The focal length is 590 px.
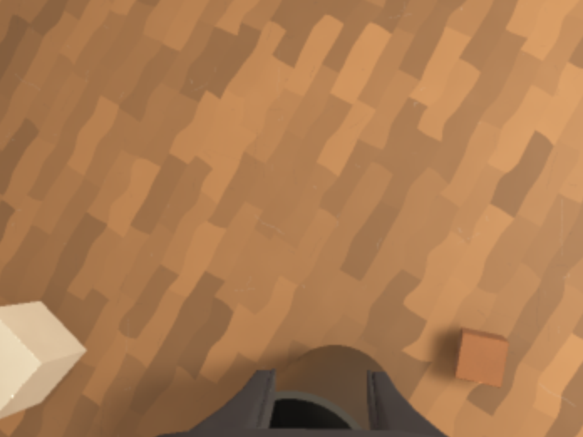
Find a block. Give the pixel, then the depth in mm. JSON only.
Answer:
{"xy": [481, 357], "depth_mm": 313}

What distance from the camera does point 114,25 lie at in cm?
39.9

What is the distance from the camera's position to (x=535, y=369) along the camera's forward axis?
0.33m

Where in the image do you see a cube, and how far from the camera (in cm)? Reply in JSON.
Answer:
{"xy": [12, 359], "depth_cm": 35.2}

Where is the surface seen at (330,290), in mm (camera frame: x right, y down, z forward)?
(24, 43, 358)

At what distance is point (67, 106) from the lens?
0.40 m

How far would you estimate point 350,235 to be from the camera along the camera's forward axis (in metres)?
0.36

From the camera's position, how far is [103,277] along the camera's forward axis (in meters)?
0.39

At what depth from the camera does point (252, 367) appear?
36.7 centimetres

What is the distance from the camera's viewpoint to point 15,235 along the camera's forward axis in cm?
40.8

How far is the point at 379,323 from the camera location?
0.35 meters

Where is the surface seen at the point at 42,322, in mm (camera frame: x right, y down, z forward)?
(-152, 64, 383)
